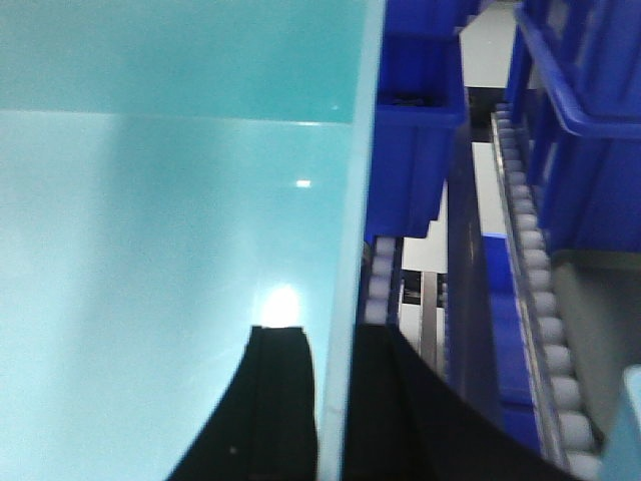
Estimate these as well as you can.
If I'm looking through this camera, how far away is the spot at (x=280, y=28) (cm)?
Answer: That's 23.1 cm.
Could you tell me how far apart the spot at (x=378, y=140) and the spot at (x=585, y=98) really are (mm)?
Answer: About 190 mm apart.
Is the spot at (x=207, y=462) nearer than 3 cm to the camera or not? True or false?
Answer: False
